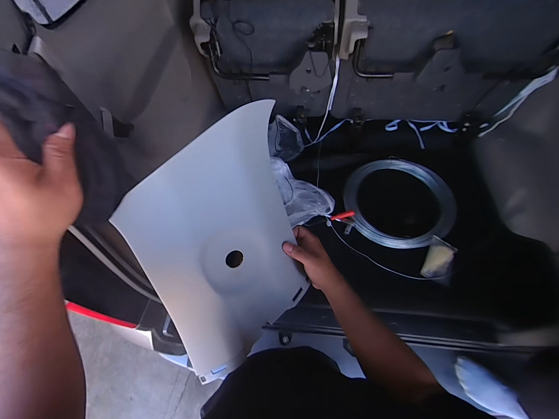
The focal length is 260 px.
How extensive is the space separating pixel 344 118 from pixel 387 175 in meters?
0.34

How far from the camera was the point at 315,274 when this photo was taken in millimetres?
460

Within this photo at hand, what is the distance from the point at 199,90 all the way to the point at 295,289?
90.1 cm

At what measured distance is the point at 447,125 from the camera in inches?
49.84

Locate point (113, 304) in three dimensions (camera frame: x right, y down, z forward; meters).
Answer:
(-0.523, 0.300, 0.816)

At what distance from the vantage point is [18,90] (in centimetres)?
21.4

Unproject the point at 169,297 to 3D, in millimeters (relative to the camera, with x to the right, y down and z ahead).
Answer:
(-170, 137, 400)

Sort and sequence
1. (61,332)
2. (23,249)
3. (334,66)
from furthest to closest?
(334,66), (61,332), (23,249)

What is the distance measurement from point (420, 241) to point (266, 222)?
81.2 centimetres

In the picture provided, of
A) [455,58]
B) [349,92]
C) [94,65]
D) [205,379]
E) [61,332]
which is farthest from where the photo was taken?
[349,92]

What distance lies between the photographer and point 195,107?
40.21 inches

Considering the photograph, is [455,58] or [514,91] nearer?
[455,58]

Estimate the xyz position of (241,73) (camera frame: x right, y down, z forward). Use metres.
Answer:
(-0.136, -0.485, 0.923)

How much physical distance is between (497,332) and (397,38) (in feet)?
3.41

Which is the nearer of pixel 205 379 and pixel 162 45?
pixel 205 379

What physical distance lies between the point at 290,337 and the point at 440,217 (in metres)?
0.74

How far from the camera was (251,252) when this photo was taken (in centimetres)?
41.9

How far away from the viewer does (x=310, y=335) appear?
90.8cm

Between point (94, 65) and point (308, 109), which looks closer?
point (94, 65)

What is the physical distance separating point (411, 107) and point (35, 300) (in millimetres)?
1315

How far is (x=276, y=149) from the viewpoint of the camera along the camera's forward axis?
1.10 m

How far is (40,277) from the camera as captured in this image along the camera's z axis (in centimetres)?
25.3

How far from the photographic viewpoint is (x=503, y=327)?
0.88 m
